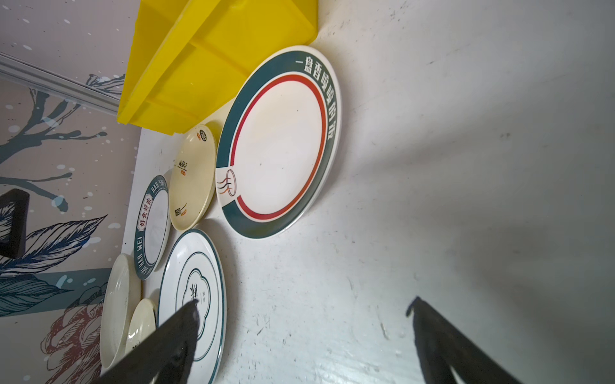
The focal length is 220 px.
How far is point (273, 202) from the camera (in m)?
0.212
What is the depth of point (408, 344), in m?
0.123
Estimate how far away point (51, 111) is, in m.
0.583
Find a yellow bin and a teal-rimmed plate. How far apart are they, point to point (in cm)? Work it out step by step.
Yellow bin: at (201, 43), depth ≈ 21.3 cm
Teal-rimmed plate: at (280, 131), depth ≈ 22.5 cm
Offset across the image ≈ 11.0 cm
Depth offset = 22.5 - 21.3 = 1.2 cm
Total distance = √(offset across the image² + depth offset²) = √(11.0² + 1.2²) = 11.1 cm
